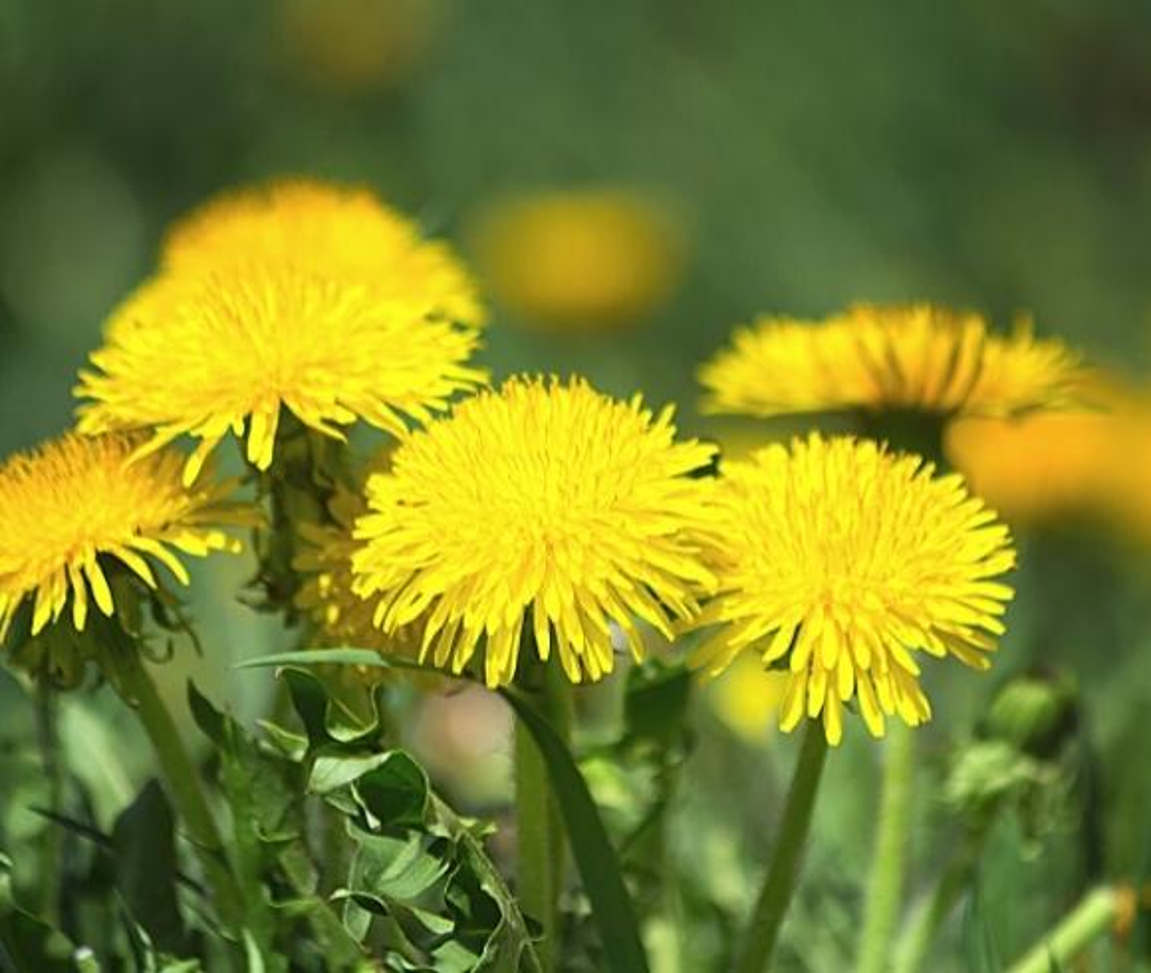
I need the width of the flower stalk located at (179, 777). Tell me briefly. 0.4 centimeters
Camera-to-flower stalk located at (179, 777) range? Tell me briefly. 35.7 centimeters, roughly.
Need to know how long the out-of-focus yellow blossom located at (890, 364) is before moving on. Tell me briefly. 4.2 centimeters or so.
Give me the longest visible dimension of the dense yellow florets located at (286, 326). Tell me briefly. I'd say 4.1 centimeters.
